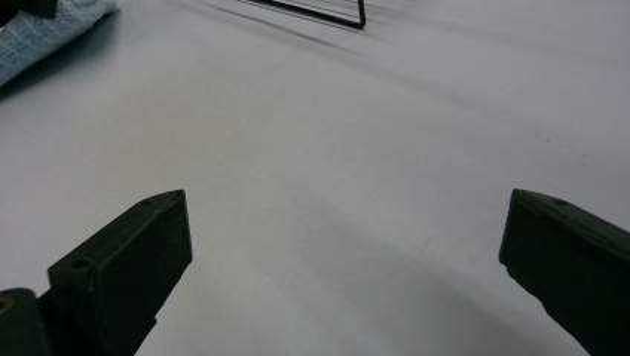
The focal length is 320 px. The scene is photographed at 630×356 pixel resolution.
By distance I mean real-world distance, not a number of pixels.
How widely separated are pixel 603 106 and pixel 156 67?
317 mm

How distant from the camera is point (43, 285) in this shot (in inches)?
6.67

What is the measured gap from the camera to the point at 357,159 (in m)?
0.174

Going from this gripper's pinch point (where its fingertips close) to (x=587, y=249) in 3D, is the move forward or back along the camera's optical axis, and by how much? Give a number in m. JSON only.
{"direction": "back", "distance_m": 0.048}

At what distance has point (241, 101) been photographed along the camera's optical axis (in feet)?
0.744

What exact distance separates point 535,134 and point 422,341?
11.5 centimetres

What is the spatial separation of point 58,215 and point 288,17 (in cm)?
23.1

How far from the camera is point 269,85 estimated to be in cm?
23.0

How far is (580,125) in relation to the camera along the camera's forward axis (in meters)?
0.156

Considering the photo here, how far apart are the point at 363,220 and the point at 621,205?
0.104 meters

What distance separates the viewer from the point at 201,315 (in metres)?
0.141

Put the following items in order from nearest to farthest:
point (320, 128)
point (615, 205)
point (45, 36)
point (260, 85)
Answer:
point (615, 205)
point (320, 128)
point (260, 85)
point (45, 36)

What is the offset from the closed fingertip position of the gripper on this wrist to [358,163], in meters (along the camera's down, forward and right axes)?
(-0.014, 0.059, 0.015)

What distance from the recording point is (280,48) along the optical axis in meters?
0.257

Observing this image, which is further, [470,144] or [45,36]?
[45,36]

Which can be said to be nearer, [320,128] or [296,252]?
[296,252]

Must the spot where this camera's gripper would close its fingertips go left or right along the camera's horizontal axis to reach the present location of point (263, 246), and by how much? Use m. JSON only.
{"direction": "left", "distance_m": 0.033}

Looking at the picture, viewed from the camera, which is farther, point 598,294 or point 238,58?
point 238,58

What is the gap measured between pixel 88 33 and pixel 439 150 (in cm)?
41.6

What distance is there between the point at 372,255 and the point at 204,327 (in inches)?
3.08

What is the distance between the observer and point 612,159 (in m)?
0.142

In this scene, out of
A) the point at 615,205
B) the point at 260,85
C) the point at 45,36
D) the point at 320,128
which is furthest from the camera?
the point at 45,36

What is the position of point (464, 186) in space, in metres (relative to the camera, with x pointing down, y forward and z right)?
(0.004, 0.150, 0.070)

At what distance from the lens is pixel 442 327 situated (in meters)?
0.118

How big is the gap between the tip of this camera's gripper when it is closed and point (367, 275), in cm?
4.4

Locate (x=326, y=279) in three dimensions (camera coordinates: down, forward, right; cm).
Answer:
(4.4, 13.8, 0.5)

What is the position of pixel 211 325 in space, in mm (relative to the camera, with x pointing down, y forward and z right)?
(63, 137, -44)
